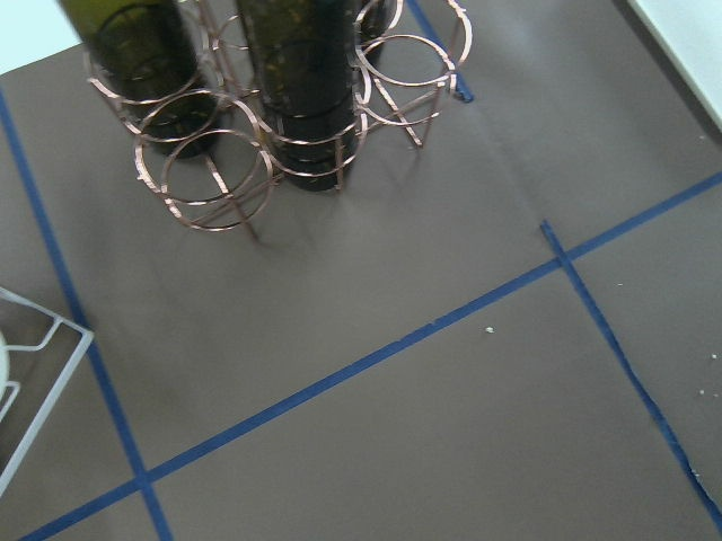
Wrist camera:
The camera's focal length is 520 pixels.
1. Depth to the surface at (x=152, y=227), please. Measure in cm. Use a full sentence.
The surface at (x=152, y=227) lies at roughly 46.5 centimetres from the camera.
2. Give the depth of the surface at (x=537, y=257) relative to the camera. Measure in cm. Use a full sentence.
The estimated depth of the surface at (x=537, y=257) from the camera is 47.5 centimetres.
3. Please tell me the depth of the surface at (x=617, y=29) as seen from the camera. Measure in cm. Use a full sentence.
Looking through the camera, the surface at (x=617, y=29) is about 53.0 centimetres away.
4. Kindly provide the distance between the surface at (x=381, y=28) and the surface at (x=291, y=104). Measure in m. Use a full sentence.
The Euclidean distance from the surface at (x=381, y=28) to the surface at (x=291, y=104) measures 0.179 metres.
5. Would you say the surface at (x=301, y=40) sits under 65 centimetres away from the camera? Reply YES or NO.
YES
